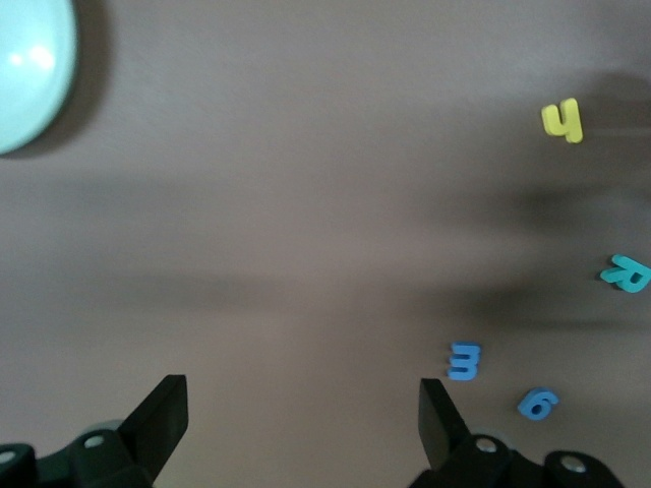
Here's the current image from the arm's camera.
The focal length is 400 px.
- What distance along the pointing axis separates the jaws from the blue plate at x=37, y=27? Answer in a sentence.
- The axial distance from the jaws to the blue plate at x=37, y=27 is 15.3cm.
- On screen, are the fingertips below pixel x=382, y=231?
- Yes.
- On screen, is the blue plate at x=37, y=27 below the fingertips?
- No.
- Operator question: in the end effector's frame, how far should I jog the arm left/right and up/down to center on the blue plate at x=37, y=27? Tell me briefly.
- Move the gripper 21.1cm left and 21.7cm up.
